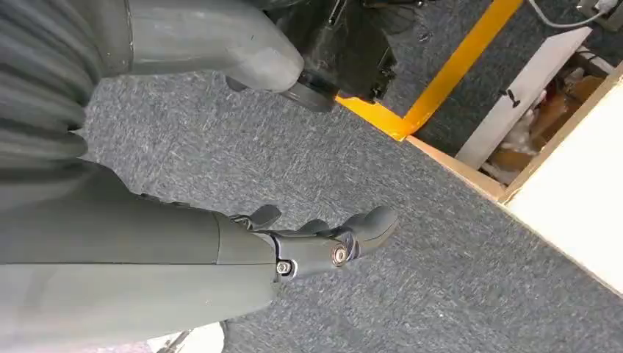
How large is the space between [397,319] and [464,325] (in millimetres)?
167

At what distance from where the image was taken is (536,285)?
748mm

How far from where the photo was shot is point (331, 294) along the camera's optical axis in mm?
832

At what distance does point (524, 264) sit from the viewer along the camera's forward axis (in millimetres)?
740

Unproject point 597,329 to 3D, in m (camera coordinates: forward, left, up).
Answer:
(0.748, -0.676, -0.358)

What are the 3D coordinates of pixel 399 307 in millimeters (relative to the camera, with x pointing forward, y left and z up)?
(813, -224, -331)

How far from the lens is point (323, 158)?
0.77 metres

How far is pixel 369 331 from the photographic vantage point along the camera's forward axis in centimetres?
84.1

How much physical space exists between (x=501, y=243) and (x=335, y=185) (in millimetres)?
409

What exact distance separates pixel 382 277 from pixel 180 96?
0.68 meters

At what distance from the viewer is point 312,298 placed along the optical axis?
84.3cm

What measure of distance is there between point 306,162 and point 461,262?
0.44 m

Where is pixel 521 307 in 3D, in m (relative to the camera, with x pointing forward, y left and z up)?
(0.765, -0.510, -0.314)

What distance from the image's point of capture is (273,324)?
2.888 ft

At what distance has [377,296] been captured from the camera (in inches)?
32.06

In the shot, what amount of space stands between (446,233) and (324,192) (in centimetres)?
30.4

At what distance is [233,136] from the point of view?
0.79 m

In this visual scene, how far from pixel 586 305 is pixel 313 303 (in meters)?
0.65
